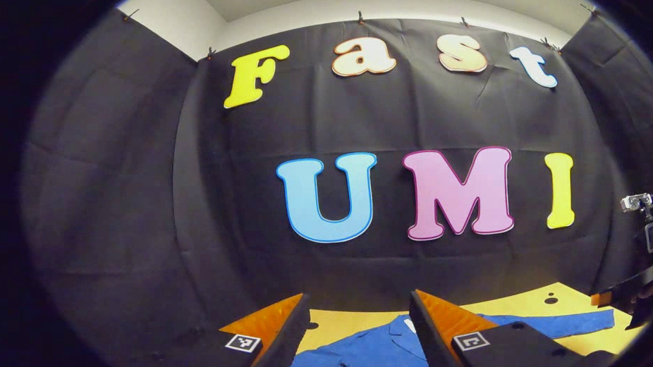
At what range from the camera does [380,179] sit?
0.61m

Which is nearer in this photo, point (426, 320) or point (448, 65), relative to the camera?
point (426, 320)

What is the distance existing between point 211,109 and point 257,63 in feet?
0.93

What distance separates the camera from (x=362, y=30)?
0.63 m

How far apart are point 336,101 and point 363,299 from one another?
72.1 cm

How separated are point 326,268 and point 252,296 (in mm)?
367

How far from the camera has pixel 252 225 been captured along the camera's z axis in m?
0.75

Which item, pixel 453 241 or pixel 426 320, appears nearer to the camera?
pixel 426 320

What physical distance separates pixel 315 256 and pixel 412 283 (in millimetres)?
320

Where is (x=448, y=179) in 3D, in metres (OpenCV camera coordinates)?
(0.333, -0.015, 0.551)

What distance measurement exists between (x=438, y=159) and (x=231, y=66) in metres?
0.93

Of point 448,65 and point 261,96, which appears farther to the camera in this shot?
point 261,96

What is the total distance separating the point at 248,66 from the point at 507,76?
37.55 inches

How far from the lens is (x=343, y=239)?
0.65 metres

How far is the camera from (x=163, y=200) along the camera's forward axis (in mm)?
667

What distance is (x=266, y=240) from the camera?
2.411ft

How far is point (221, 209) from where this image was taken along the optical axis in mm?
778

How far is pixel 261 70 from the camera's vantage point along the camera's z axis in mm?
749

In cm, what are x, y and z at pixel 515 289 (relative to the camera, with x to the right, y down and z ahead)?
(60.1, 38.7, 45.4)

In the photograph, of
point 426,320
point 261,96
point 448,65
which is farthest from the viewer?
point 261,96

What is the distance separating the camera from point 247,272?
2.526ft

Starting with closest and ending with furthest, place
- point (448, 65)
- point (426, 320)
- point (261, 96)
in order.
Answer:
point (426, 320)
point (448, 65)
point (261, 96)

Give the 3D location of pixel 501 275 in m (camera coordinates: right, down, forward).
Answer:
(0.531, 0.320, 0.485)
